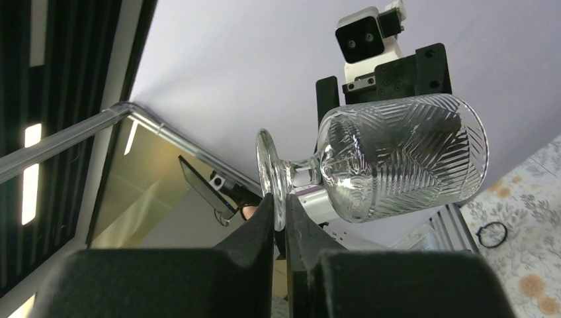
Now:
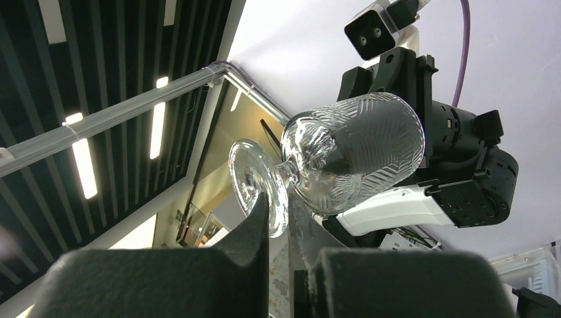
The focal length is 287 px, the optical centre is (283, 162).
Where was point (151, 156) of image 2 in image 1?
[24, 222]
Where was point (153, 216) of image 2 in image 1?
[31, 298]
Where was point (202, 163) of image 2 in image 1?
[95, 217]
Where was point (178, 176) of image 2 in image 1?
[64, 238]
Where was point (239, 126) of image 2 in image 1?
[138, 170]
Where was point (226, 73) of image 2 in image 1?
[131, 114]
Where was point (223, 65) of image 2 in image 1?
[126, 105]
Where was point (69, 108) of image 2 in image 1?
out of view
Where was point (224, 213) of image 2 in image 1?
hidden
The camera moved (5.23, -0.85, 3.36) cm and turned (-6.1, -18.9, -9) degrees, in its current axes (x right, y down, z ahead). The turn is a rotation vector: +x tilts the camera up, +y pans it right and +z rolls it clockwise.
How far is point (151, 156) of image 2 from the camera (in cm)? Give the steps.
In image 1: (24, 222)
Lens distortion: small
With the camera's turn undone = (24, 222) rotated by (6.1, 18.9, 9) degrees = (159, 156)
Disparity in x = 159 - 151 = 8 px, too small to triangulate
Depth ≈ 331.3 cm
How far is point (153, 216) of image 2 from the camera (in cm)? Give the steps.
In image 1: (31, 298)
Lens distortion: small
With the camera's turn undone = (31, 298) rotated by (6.1, 18.9, 9) degrees = (158, 215)
Disparity in x = 158 - 153 = 5 px, too small to triangulate
Depth ≈ 417.8 cm
